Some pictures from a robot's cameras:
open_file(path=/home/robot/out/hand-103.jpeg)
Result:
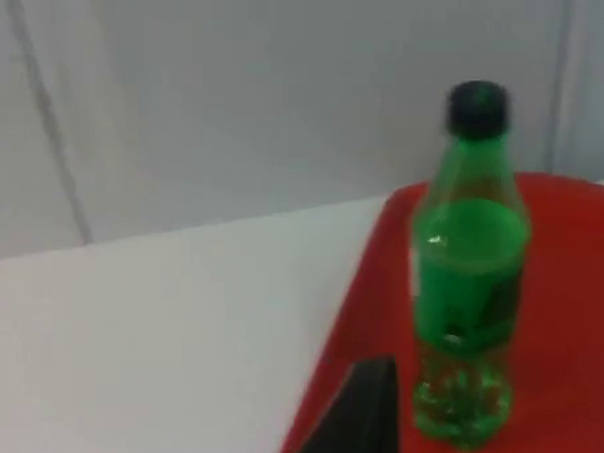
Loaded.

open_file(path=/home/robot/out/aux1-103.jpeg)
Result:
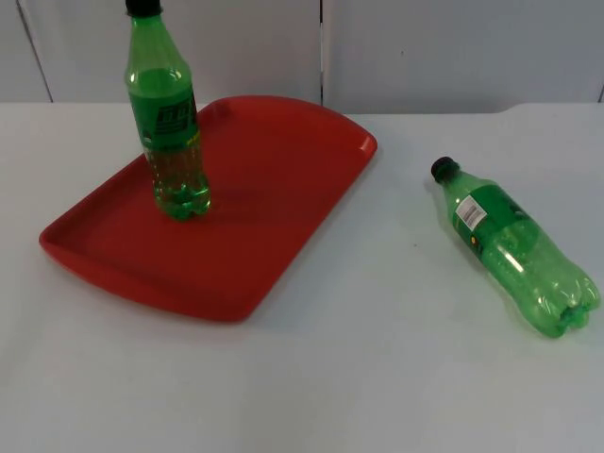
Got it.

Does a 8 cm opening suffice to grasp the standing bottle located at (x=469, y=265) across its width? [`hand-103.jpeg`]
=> yep
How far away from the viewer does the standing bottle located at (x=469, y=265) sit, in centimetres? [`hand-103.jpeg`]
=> 40.9 cm
